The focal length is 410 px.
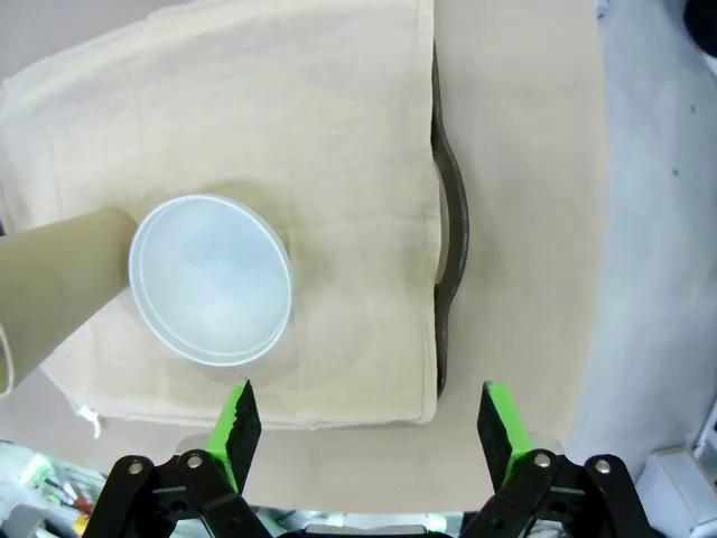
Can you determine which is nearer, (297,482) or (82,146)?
(82,146)

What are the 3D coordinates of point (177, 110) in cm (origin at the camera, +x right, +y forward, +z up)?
(-13.2, 25.6, 12.1)

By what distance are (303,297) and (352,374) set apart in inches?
2.80

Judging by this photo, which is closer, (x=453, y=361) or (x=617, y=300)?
(x=453, y=361)

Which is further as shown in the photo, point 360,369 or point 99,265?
point 360,369

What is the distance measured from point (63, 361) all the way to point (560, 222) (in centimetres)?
46.6

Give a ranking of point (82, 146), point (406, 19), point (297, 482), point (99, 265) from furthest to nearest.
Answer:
point (297, 482) > point (82, 146) > point (99, 265) > point (406, 19)

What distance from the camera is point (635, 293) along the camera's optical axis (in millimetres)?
1201

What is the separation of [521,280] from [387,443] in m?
0.185

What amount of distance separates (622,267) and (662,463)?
1.055 meters

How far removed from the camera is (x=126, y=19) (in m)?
0.233

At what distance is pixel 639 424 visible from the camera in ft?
4.562

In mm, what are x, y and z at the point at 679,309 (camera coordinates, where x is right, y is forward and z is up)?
(1214, 1205, -123)

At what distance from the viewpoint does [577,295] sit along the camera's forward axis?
0.924 ft

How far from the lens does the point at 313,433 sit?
348 mm

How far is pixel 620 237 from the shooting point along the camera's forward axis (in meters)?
1.144

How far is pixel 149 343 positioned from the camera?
325 mm

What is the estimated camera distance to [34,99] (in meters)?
0.256

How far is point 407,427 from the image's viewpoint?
1.103ft

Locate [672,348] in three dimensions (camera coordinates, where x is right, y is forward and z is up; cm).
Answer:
(124.1, 125.9, -28.0)

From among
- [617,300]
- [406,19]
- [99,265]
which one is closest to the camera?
[406,19]

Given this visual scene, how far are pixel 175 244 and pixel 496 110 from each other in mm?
234

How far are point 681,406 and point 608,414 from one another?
428 mm
